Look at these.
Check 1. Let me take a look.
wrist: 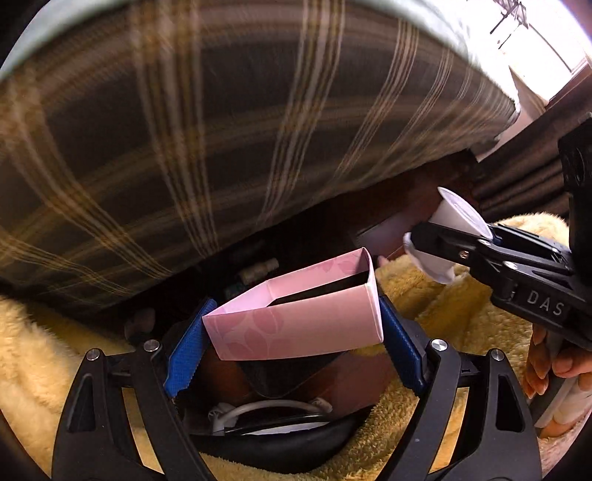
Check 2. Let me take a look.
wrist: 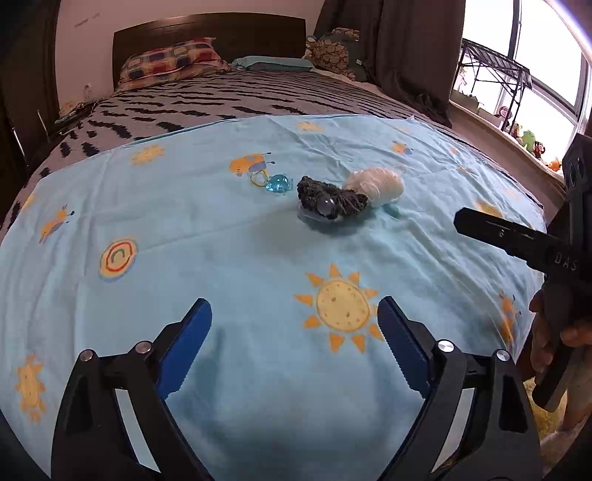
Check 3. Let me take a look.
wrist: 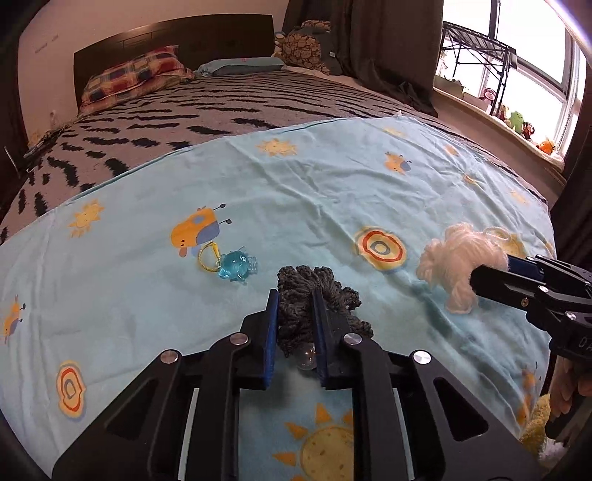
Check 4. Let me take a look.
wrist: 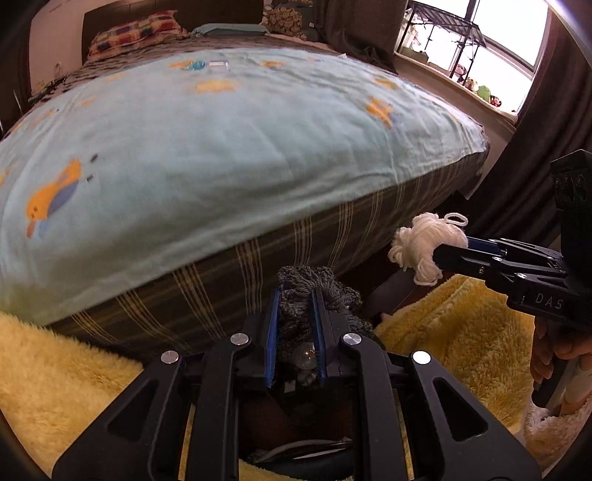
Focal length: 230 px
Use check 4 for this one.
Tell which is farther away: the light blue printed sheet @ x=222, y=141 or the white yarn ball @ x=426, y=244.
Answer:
The white yarn ball, it's more distant.
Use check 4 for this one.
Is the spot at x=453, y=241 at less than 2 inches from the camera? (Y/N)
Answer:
N
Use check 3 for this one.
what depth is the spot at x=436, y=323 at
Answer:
Around 5.5 inches.
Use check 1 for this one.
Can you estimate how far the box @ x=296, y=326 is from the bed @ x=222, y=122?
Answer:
Somewhere around 2.9 inches.
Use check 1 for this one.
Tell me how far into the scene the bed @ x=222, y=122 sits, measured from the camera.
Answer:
The bed @ x=222, y=122 sits about 2.2 inches away.
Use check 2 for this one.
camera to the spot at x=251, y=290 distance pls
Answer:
6.1 inches from the camera.
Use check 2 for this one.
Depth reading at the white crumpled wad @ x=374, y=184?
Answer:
It's roughly 8.0 inches from the lens.
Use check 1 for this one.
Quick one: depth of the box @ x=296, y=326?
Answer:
Its depth is about 3.2 inches.
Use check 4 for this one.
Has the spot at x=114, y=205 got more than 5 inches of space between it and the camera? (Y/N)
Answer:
N
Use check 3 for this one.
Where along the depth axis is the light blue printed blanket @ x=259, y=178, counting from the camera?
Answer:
9.9 inches from the camera.
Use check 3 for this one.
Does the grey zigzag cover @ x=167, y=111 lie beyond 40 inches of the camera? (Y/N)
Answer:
N
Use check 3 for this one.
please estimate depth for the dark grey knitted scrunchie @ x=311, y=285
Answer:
I'd say 4.9 inches.
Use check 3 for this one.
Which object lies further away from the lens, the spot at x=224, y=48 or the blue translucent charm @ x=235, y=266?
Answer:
The spot at x=224, y=48 lies farther out.
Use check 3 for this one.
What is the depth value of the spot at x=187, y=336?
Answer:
That's 5.0 inches.
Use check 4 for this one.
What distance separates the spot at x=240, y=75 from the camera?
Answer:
The depth is 8.8 inches.
